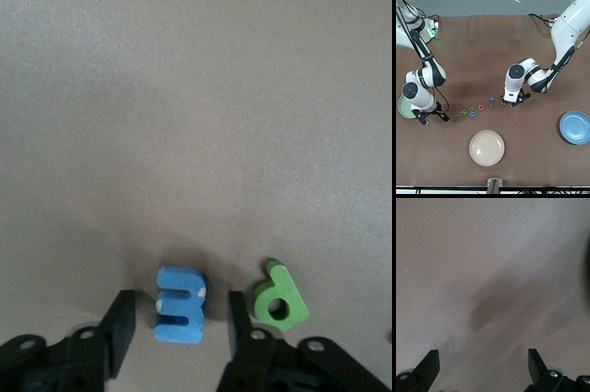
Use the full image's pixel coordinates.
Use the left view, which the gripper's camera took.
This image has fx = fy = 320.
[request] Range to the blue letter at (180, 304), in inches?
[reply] About 5.9 inches from the camera.
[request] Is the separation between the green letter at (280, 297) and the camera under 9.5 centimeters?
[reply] Nope
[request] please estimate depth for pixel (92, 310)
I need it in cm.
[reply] Approximately 16.0 centimeters.
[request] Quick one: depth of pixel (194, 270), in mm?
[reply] The camera is 154 millimeters from pixel (194, 270).
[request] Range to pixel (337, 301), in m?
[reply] Close to 0.159 meters.
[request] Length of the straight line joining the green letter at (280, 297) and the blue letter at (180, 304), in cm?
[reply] Close to 4.8 centimeters.
